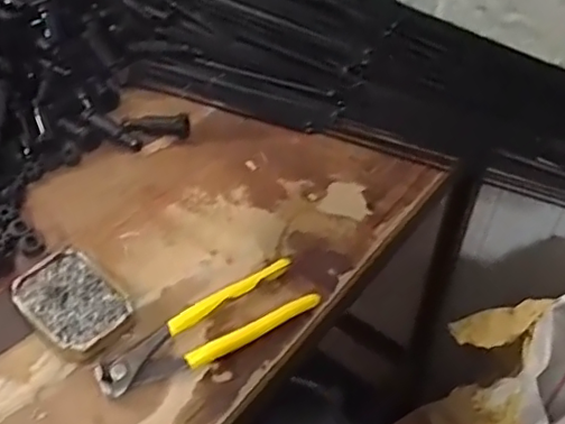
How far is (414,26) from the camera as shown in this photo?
0.674 meters

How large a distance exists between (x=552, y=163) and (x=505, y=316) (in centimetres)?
16.5

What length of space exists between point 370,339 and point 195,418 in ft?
2.230

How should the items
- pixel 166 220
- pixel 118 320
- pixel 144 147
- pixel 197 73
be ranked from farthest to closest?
pixel 197 73 → pixel 144 147 → pixel 166 220 → pixel 118 320

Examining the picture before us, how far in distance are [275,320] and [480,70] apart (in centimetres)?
34.5

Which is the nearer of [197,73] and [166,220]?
[166,220]

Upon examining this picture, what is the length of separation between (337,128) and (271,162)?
7.8cm

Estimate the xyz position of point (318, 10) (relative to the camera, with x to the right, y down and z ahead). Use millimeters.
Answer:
(40, -219, 687)

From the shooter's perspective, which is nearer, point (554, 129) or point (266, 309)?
point (266, 309)

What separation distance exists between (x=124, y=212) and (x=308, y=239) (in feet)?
0.541

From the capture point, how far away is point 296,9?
69.8 cm

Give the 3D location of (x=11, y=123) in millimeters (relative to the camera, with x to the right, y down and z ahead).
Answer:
(-253, -83, 606)

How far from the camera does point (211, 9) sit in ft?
2.451

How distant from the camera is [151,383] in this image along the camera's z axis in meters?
0.452

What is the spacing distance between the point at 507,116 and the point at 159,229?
363 mm

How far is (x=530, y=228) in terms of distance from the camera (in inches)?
30.20

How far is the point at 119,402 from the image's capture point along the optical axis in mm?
441

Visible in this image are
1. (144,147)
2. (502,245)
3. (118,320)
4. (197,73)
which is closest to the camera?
(118,320)

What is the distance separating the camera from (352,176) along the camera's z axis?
1.956ft

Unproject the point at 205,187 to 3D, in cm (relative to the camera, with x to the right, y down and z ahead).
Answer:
(-7.0, -2.2, 58.2)

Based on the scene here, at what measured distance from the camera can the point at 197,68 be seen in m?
0.689

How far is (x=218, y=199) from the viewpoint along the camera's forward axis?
573 mm

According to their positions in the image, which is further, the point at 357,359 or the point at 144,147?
the point at 357,359
